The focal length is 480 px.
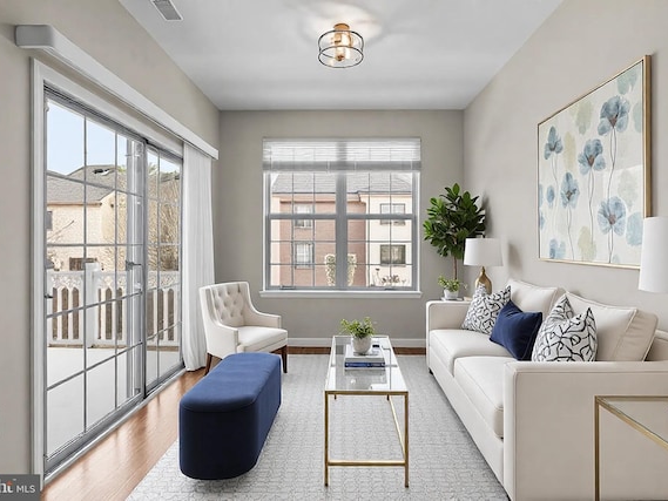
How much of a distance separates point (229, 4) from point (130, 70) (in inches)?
31.9

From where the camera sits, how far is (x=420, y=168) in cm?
557

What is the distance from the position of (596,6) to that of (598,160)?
893mm

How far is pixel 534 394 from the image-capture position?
2020 millimetres

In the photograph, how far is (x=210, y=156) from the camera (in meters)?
4.95

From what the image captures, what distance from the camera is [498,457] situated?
2222 millimetres

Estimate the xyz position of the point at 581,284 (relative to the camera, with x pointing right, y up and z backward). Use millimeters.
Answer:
(1567, -216, -3014)

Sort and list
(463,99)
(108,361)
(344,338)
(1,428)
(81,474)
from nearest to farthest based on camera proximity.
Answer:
(1,428) → (81,474) → (108,361) → (344,338) → (463,99)

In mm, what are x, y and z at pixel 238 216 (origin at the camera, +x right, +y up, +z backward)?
(-1115, 399, -5591)

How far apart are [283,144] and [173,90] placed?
1725mm

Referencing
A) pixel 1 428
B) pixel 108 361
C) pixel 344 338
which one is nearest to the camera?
pixel 1 428

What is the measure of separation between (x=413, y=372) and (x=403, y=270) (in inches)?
61.3

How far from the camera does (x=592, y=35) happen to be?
111 inches

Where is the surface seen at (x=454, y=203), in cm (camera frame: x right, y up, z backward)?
(128, 50, -505)

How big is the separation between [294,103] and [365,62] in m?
1.39

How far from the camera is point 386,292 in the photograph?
5585 millimetres

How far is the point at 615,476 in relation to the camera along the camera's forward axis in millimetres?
2039

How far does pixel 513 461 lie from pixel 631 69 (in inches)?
79.7

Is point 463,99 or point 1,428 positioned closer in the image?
point 1,428

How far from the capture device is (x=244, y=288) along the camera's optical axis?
4.78 m

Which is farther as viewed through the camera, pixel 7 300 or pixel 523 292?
pixel 523 292

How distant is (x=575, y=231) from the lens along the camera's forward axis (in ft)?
9.93

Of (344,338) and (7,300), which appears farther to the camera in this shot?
(344,338)
